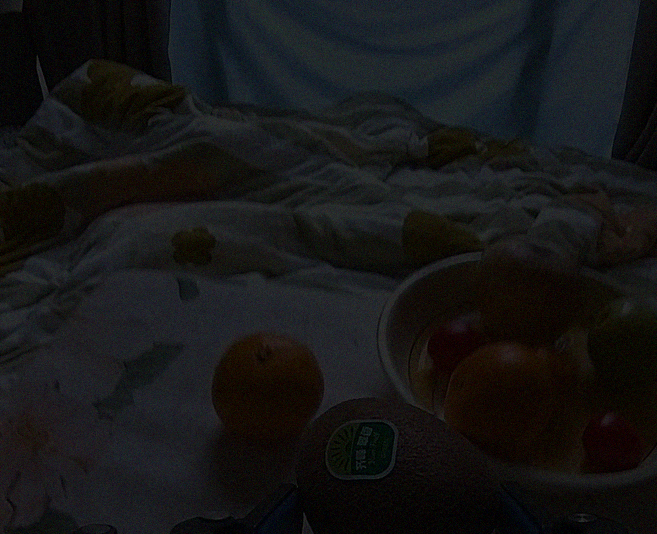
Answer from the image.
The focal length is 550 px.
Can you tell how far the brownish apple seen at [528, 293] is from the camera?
0.298 meters

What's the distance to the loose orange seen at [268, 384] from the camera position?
0.258 meters

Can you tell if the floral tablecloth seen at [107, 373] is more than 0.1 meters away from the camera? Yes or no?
Yes

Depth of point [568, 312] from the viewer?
0.298 meters

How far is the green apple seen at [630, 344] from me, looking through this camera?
0.277 meters

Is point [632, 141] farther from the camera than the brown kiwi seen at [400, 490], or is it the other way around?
Point [632, 141]

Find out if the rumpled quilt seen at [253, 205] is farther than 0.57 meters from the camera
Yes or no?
Yes

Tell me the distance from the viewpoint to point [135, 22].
1.356 meters

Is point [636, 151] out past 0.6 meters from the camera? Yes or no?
Yes

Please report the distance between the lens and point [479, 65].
1.417 meters

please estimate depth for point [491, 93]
1.445 meters

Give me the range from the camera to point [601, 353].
0.286 meters

